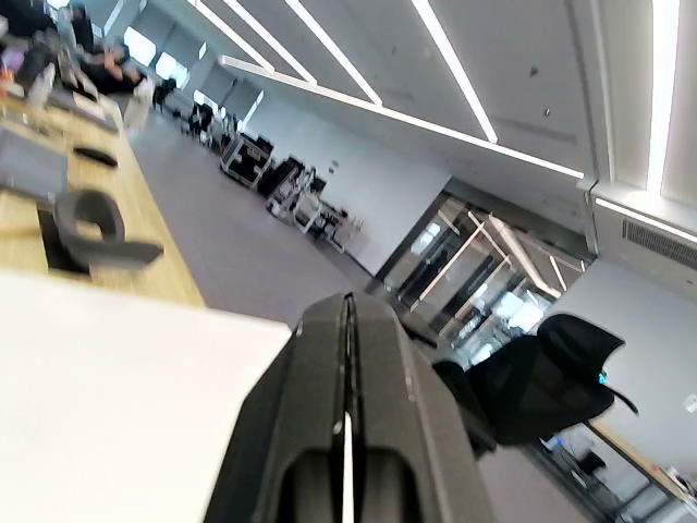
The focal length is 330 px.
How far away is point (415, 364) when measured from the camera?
6.7 centimetres

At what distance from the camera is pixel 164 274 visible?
579 millimetres

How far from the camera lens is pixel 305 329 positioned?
0.072 metres

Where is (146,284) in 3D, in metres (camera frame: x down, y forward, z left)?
(0.007, 0.520, 0.316)

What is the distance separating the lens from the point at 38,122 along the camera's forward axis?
0.843m

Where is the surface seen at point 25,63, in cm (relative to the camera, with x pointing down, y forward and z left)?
(-64.7, 95.7, 96.3)

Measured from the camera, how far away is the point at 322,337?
0.232ft

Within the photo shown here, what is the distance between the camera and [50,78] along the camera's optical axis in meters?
0.983

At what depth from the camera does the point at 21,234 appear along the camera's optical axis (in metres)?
0.441

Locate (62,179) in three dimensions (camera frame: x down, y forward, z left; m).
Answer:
(-0.196, 0.638, 0.552)

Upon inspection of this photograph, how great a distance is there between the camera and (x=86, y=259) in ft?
1.538

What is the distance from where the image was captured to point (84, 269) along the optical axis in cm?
46.4
